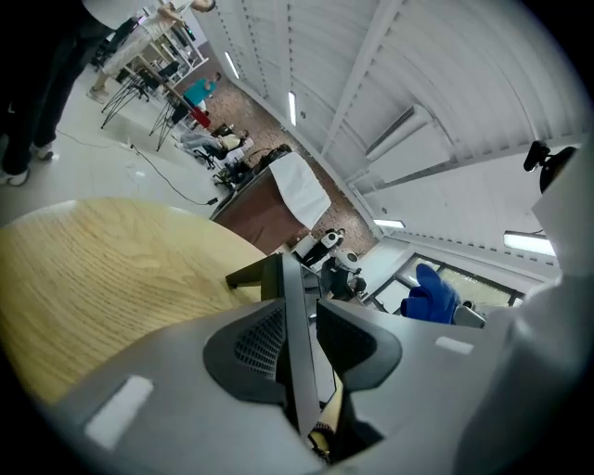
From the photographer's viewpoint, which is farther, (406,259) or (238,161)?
(406,259)

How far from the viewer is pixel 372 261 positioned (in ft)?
12.866

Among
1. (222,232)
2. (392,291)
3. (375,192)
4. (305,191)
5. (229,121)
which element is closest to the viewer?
(222,232)

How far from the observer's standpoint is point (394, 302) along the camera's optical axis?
2.574 m

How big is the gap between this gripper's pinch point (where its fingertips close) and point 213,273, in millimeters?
148

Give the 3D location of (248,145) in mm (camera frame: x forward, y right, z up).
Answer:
(3778, -1572, 2734)

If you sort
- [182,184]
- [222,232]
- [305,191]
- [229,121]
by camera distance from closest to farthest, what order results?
[222,232] < [305,191] < [182,184] < [229,121]

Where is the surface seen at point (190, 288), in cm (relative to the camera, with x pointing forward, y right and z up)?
(13.3, -12.6, -6.5)

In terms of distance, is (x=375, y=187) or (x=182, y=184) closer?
(x=182, y=184)

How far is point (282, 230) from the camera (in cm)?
87.8

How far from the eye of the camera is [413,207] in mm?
2564

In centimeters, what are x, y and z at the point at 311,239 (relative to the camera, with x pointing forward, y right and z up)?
(425.6, 37.6, -19.9)

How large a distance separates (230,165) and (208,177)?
0.520 meters

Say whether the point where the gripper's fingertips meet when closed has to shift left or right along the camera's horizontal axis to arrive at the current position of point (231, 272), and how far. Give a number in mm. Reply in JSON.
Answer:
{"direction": "left", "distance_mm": 120}

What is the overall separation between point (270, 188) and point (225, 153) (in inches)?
119.27

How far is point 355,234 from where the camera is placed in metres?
4.510

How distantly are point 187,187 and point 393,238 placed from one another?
516.0cm

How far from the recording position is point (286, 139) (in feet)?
13.239

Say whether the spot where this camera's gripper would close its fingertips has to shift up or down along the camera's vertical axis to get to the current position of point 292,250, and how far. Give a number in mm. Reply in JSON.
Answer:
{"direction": "down", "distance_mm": 446}

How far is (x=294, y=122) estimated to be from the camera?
11.281ft

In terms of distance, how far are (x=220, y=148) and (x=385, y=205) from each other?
14.291 feet

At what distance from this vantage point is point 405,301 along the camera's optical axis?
0.454 ft

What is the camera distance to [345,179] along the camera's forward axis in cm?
412.8

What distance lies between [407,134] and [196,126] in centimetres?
554.4

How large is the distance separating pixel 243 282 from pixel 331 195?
445.4cm

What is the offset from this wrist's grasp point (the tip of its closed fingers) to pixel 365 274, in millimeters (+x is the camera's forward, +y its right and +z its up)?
(3598, 1884, -1119)

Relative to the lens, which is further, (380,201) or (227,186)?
(380,201)
